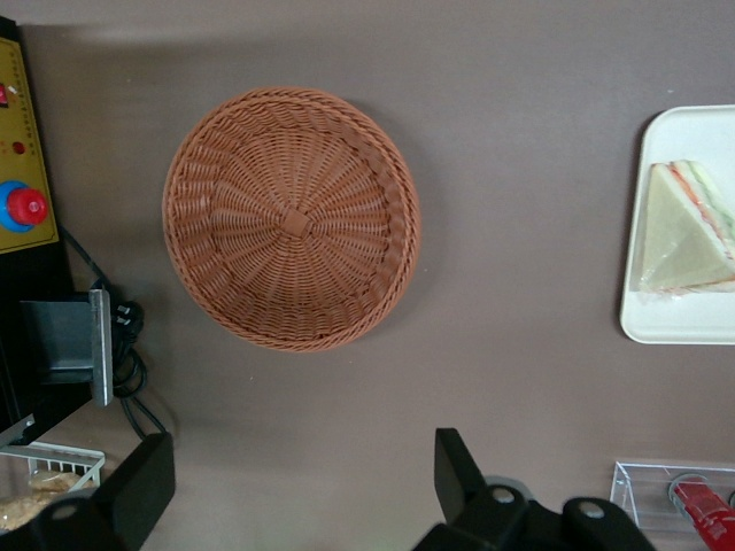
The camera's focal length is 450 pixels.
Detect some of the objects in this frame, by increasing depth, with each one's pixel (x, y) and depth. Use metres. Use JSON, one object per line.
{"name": "wrapped sandwich", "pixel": [689, 239], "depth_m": 0.469}
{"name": "white rectangular tray", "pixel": [704, 134], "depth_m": 0.473}
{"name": "yellow black control box", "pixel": [22, 163], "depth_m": 0.512}
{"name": "red soda can", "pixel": [713, 519], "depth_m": 0.519}
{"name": "brown wicker basket", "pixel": [292, 218], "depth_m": 0.530}
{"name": "clear plastic container", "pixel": [641, 489], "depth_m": 0.591}
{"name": "white plastic basket", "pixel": [87, 464], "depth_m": 0.646}
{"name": "wrapped bread", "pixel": [46, 486], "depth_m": 0.655}

